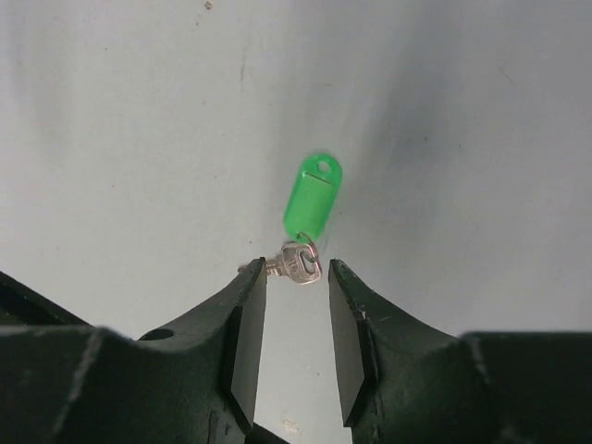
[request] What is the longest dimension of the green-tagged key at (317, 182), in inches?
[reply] 2.0
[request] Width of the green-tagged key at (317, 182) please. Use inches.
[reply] 0.9
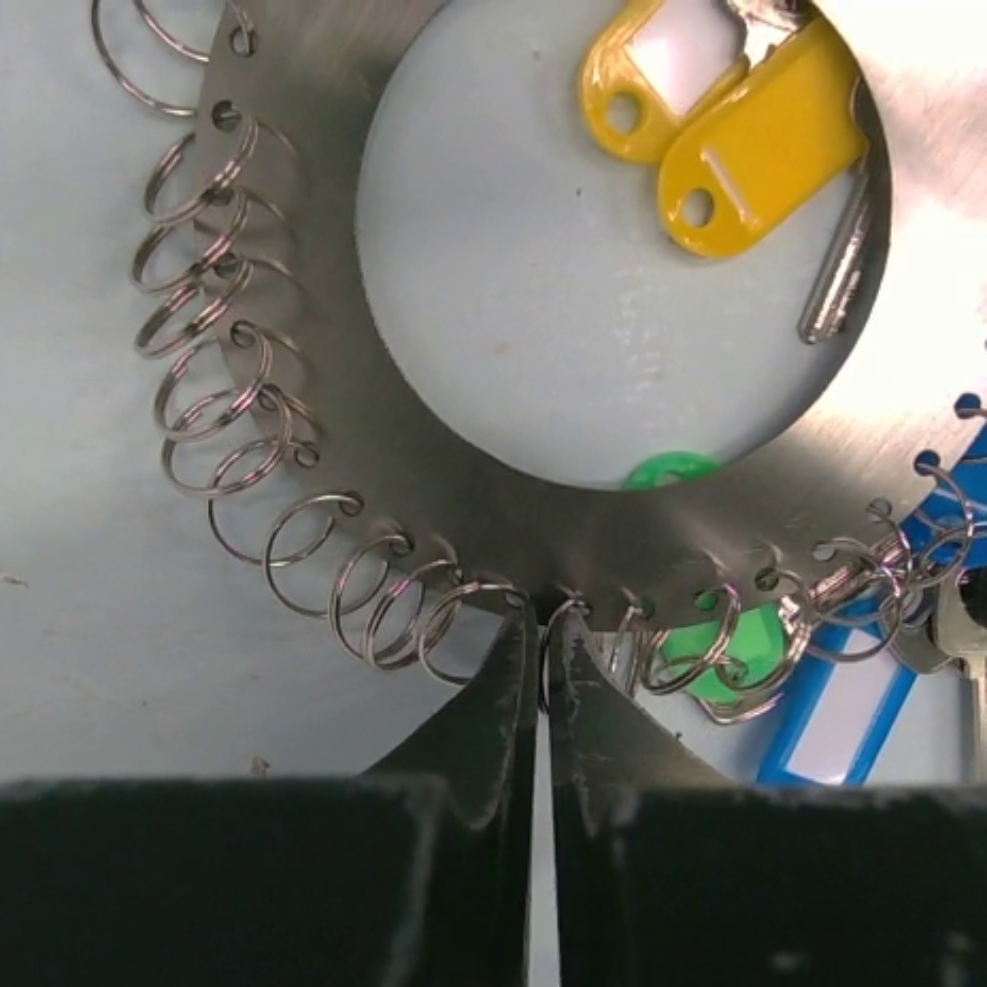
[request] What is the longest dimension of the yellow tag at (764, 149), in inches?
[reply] 1.5
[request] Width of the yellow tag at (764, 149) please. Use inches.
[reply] 0.8
